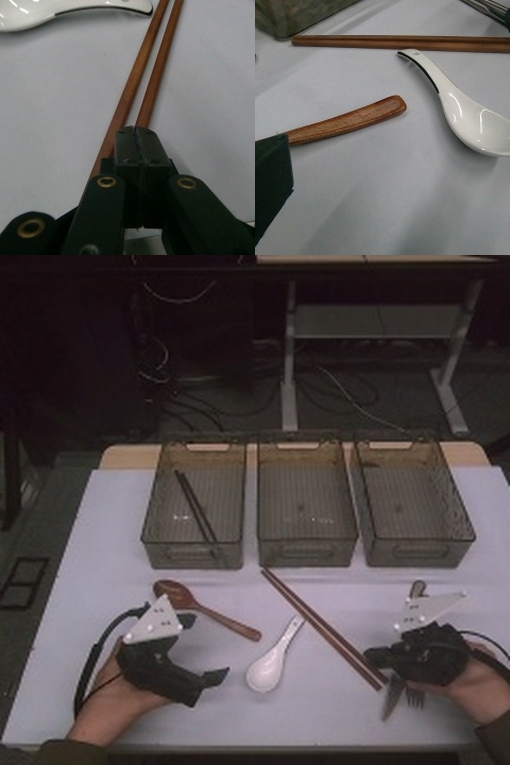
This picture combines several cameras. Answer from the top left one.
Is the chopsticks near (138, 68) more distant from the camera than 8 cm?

Yep

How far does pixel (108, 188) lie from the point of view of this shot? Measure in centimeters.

Around 6.5 cm

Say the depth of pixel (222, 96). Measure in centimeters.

Around 13.7 cm

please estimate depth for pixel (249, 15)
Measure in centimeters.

Around 16.1 cm

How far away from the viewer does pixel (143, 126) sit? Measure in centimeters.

Around 13.0 cm

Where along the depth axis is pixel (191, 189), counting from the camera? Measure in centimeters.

Around 6.8 cm

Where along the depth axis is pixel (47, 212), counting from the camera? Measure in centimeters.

Around 11.4 cm

